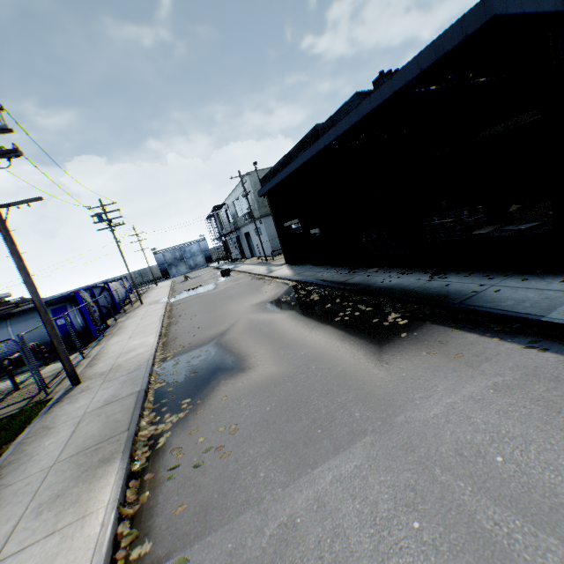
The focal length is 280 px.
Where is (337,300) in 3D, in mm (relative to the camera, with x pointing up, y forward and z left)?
(-688, 10742, -2132)

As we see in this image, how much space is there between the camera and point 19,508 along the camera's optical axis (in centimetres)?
446

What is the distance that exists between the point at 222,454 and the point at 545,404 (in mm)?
4677

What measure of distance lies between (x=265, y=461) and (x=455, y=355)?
388 cm

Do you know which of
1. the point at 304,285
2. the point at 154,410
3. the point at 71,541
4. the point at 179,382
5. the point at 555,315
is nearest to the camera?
the point at 71,541

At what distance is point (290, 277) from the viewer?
1739 centimetres

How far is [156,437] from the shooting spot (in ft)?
18.3

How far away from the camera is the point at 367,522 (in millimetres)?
2977

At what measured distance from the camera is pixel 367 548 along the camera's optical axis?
9.03ft

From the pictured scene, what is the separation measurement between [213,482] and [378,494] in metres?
2.31

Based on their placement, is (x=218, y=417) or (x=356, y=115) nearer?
(x=218, y=417)

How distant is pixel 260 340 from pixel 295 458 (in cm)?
508

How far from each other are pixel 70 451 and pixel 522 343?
8831 mm

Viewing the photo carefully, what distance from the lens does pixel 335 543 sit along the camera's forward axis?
9.44 feet

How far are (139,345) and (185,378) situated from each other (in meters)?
5.33

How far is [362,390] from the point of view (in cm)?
509

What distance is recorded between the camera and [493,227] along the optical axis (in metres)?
9.42

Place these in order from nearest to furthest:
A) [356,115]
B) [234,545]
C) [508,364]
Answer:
[234,545]
[508,364]
[356,115]

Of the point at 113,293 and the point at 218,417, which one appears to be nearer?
the point at 218,417

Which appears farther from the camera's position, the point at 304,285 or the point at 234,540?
the point at 304,285

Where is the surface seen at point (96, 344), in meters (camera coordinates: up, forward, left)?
(-3.31, 15.03, 9.89)

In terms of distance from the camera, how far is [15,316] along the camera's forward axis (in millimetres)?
15203

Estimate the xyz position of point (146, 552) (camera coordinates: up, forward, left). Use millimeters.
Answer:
(-3227, 3369, 1616)
